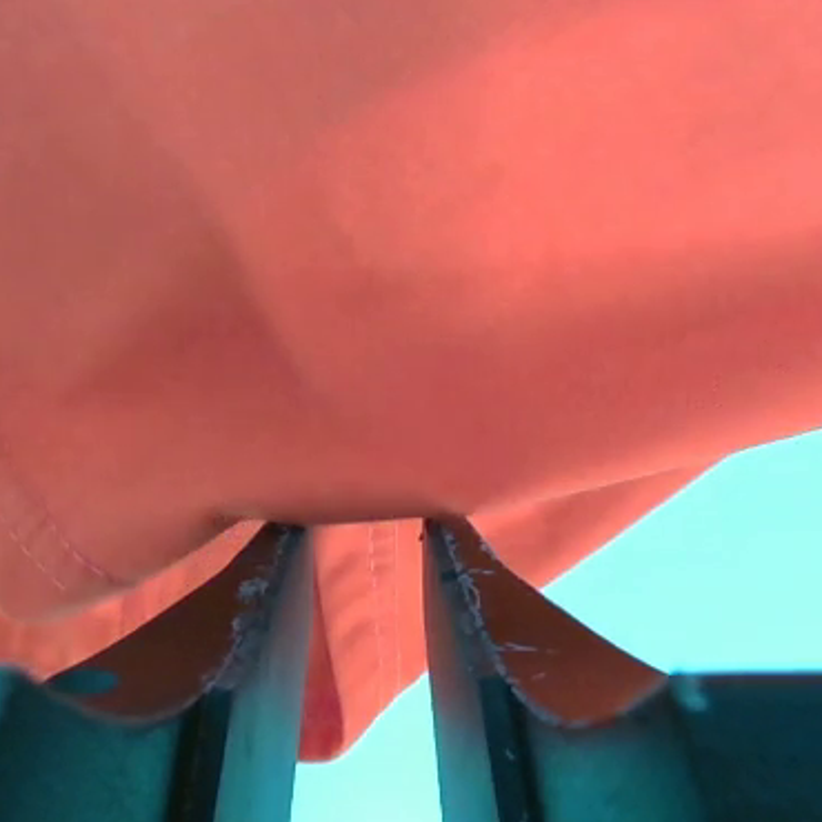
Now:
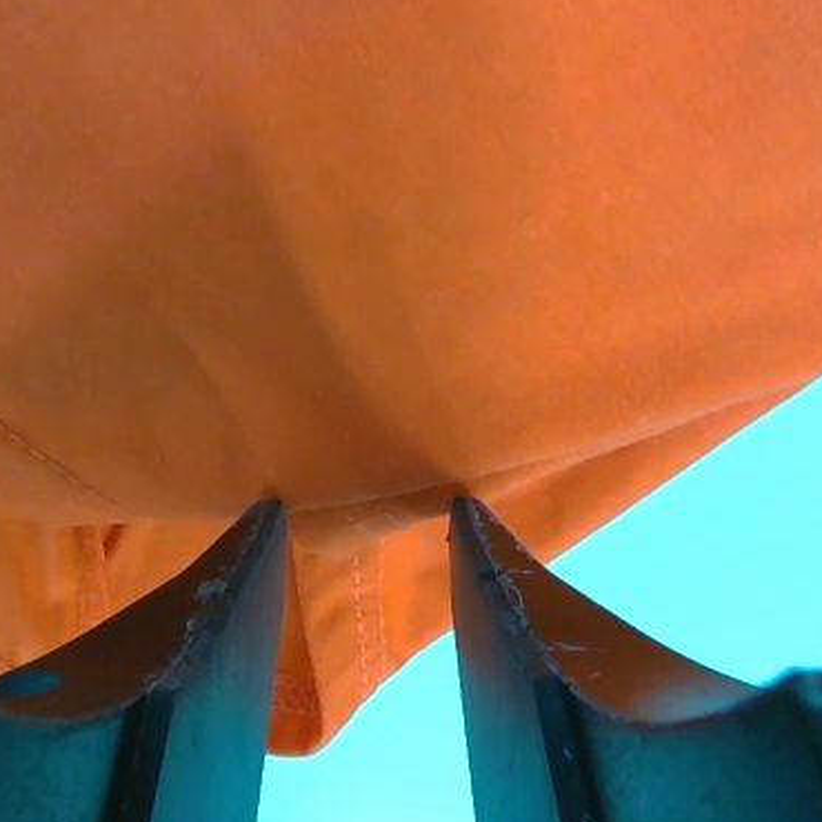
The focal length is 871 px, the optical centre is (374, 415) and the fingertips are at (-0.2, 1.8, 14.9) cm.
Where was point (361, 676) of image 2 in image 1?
[378, 688]
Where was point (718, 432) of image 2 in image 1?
[687, 474]
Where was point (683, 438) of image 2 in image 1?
[658, 479]
